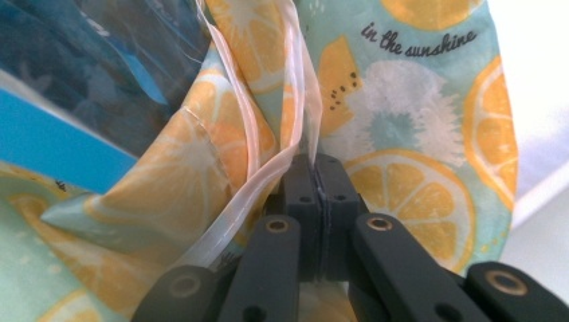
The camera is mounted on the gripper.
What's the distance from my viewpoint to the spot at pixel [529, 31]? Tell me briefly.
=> From the lens, the spot at pixel [529, 31] is about 0.151 metres away.
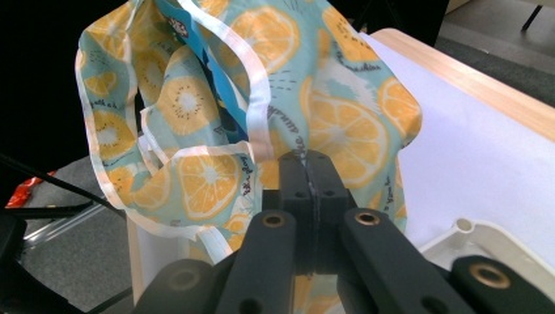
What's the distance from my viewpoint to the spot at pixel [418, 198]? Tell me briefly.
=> From the lens, the spot at pixel [418, 198] is about 0.325 metres away.
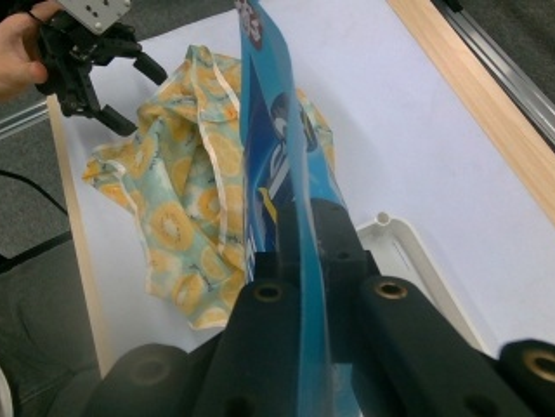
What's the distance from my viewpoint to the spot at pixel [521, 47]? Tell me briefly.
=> From the lens, the spot at pixel [521, 47] is about 1.269 metres away.
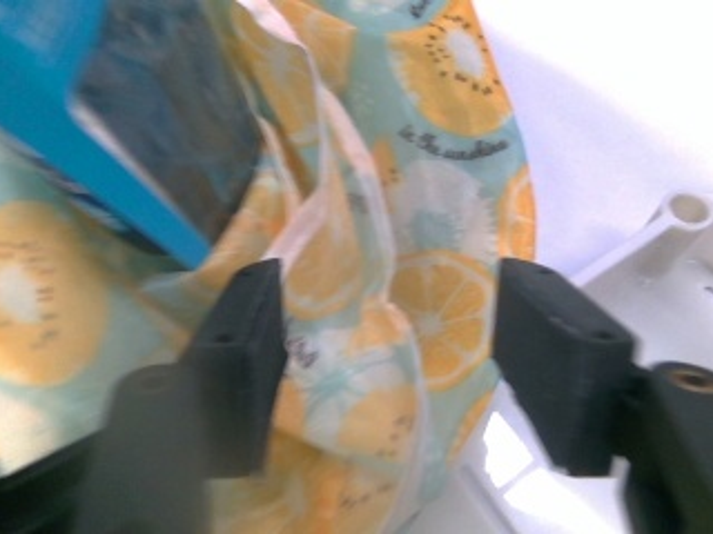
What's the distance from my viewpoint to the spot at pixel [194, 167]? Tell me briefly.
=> From the lens, the spot at pixel [194, 167] is about 0.124 metres away.
